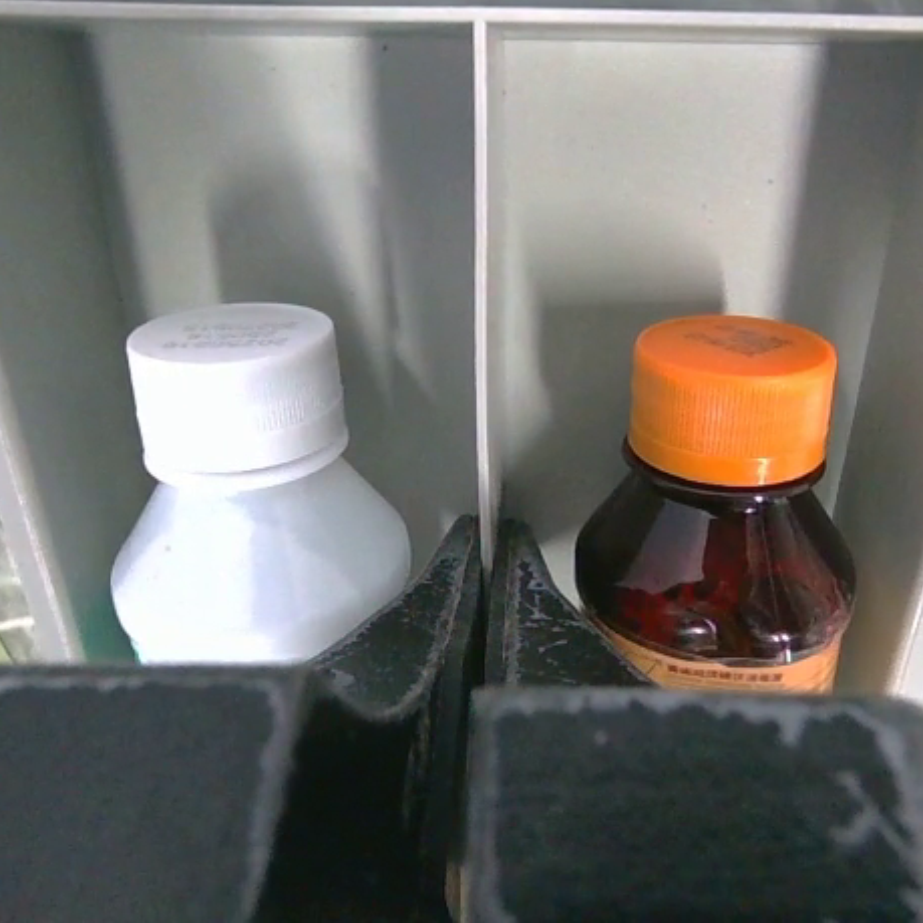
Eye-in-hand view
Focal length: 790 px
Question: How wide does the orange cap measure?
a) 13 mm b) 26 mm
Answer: b) 26 mm

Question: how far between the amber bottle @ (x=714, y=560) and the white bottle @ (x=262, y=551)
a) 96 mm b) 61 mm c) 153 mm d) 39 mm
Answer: b) 61 mm

